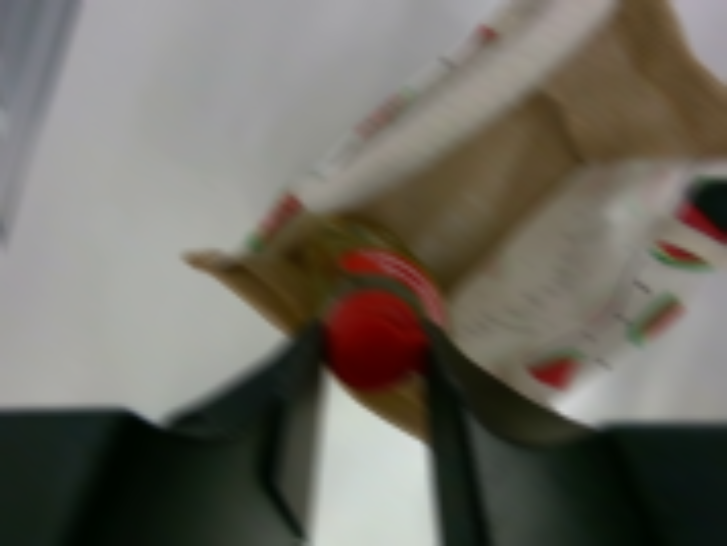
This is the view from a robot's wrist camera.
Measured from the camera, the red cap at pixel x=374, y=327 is 0.126 meters away.
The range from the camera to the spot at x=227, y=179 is 0.337 meters.
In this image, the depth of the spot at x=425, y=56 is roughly 0.326 meters.
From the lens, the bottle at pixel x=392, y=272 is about 0.167 meters away.
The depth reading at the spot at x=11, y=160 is 0.350 meters.
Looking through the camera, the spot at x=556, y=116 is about 0.309 meters away.
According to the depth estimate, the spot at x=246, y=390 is 0.090 meters from the camera.
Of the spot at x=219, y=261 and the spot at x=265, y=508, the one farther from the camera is the spot at x=219, y=261.
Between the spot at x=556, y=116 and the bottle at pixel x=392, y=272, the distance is 0.216 meters.
